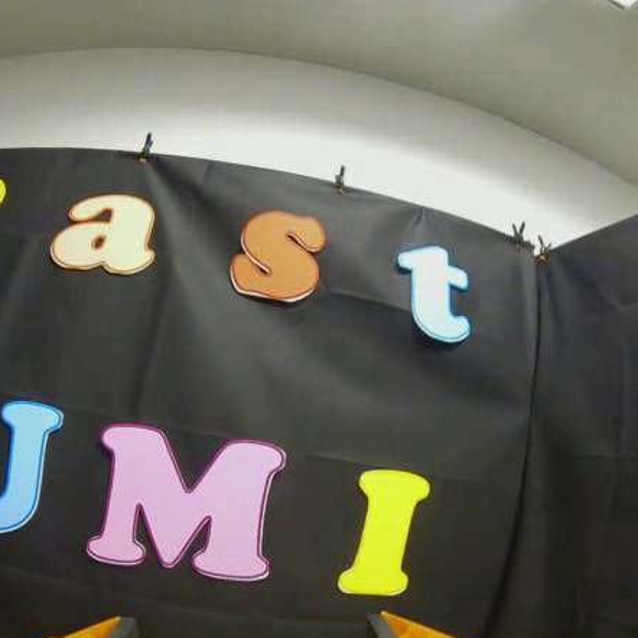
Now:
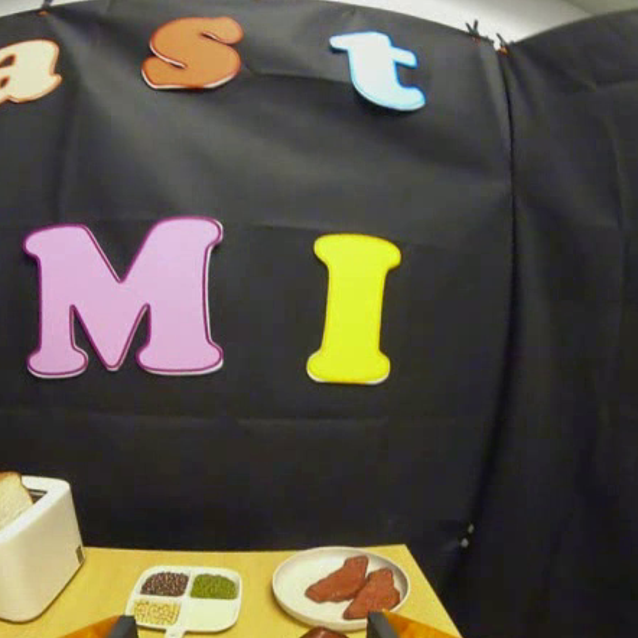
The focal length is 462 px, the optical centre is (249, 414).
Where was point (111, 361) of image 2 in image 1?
[168, 559]
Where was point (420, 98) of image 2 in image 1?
[466, 329]
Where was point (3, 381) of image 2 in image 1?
[61, 555]
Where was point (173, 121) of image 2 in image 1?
[252, 333]
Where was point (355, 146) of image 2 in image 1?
[405, 380]
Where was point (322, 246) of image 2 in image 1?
[366, 479]
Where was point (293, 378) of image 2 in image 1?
[326, 589]
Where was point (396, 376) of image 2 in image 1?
[411, 589]
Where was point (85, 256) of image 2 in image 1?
[158, 461]
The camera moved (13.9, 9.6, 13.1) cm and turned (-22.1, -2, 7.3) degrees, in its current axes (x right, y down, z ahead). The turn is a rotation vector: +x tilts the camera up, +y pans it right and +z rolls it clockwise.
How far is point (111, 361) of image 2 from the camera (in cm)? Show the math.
In image 1: (168, 559)
Lens distortion: too large to triangulate
Estimated depth ~ 80.4 cm
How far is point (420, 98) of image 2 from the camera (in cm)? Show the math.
In image 1: (466, 329)
Lens distortion: too large to triangulate
Estimated depth ~ 72.2 cm
